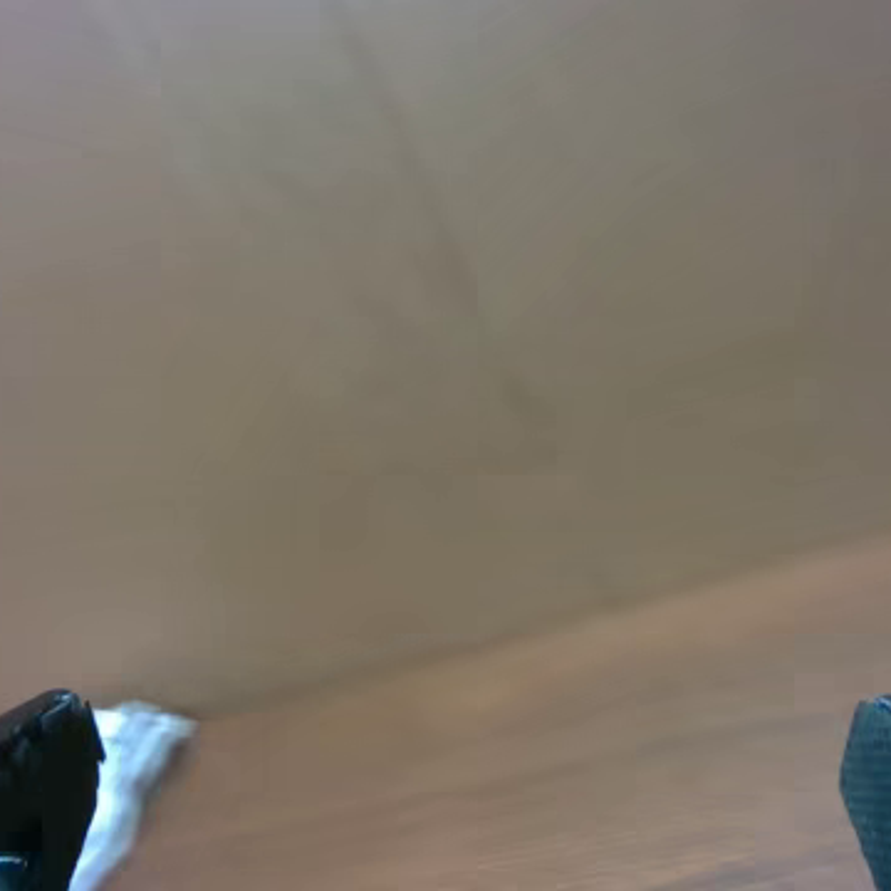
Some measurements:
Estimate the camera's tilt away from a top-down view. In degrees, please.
About 73°
